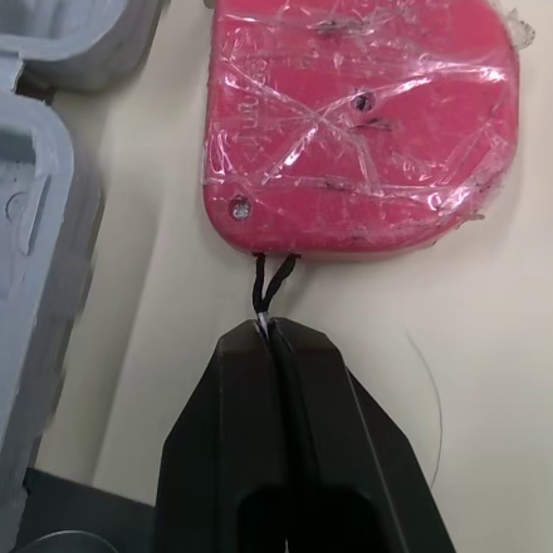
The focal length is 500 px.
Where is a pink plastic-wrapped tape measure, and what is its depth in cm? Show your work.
Position in the image: (360, 122)
Edge pixels: (205, 122), (518, 122)
Size in the image = 518 − 205 = 313 px
Real size ≈ 5.8 cm
Distance from the camera = focal length × real size / size in the image = 500 × 5.8 / 313 = 9.3 cm
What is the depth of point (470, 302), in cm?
10.2
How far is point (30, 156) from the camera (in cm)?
10.4
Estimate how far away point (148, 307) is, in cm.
11.1
